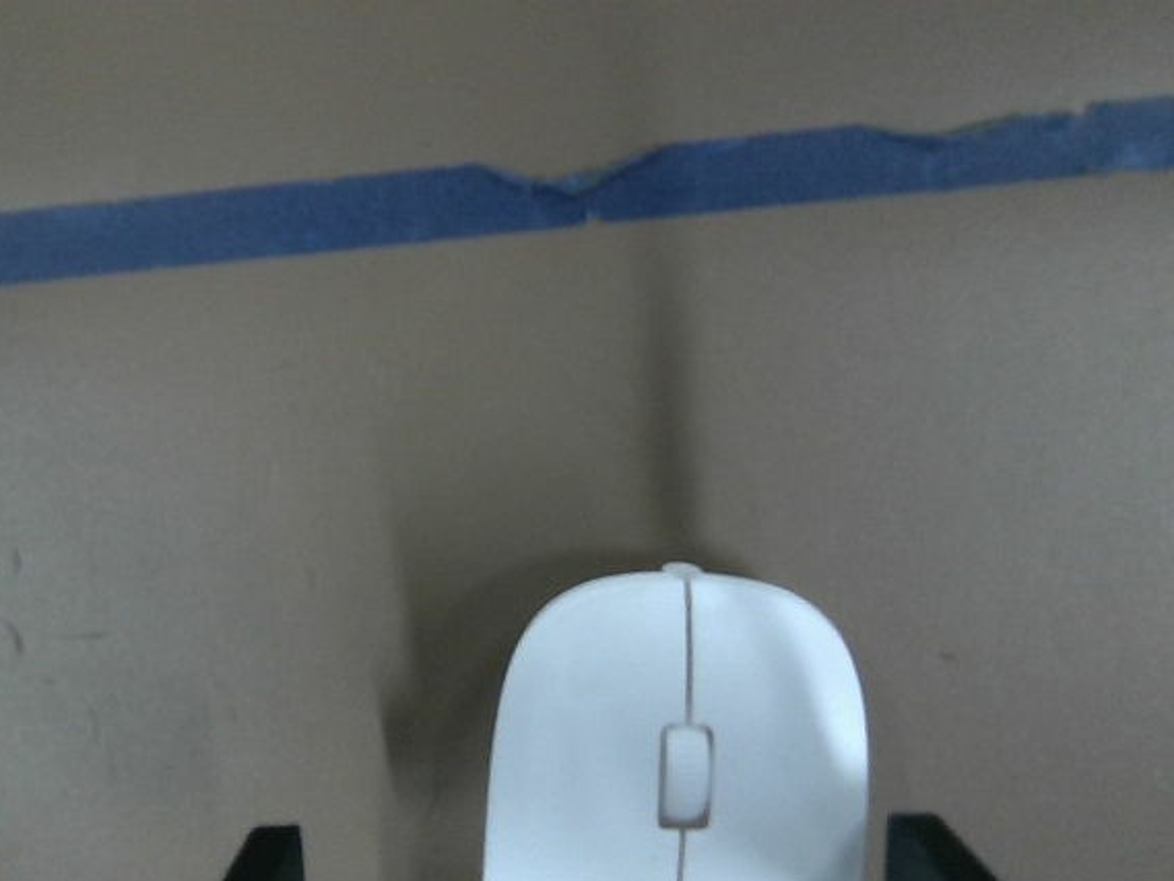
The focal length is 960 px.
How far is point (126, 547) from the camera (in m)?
0.152
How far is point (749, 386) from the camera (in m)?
0.147
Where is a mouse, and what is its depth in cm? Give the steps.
Position in the image: (675, 789)
Edges: (490, 776), (865, 776)
Size in pixels = 865 - 490 = 375 px
Actual size ~ 6.1 cm
Depth = focal length * actual size / size in pixels = 960 * 6.1 / 375 = 15.6 cm
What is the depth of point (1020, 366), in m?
0.147
